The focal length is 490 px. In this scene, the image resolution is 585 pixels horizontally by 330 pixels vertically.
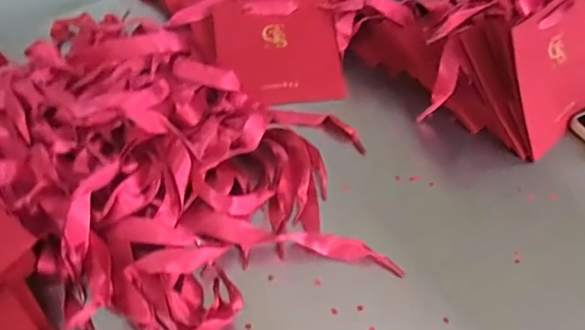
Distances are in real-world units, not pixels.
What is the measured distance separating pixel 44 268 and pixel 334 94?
13.79 inches

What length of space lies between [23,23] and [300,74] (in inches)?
35.94

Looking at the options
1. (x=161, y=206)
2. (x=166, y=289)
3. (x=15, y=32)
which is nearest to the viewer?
(x=166, y=289)

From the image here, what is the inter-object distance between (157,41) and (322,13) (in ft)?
0.654

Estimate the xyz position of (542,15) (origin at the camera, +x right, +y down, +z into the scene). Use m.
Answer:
(0.231, -0.138, 0.467)

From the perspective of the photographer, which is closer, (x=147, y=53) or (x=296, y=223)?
(x=296, y=223)

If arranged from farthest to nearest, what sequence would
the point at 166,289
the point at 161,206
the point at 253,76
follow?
the point at 253,76, the point at 161,206, the point at 166,289

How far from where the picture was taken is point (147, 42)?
0.530 metres

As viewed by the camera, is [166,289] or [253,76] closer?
[166,289]

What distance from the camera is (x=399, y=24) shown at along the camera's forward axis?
0.554 m

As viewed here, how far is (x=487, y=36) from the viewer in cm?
48.6

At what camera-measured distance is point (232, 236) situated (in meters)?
0.426

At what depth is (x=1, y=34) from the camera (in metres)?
1.147

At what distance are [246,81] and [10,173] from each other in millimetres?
268

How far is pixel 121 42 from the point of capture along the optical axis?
0.532 metres

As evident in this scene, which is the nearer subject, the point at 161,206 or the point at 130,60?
the point at 161,206

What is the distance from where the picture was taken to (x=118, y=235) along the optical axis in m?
0.405

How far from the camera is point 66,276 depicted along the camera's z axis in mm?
390

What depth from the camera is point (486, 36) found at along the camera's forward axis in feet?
1.595

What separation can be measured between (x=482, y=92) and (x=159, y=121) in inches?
12.53

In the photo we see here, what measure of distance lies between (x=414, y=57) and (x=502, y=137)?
125 millimetres

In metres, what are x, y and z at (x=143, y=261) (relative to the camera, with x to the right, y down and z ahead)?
(-0.119, 0.077, 0.391)

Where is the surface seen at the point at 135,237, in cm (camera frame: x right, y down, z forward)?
(-13.2, 6.0, 40.9)
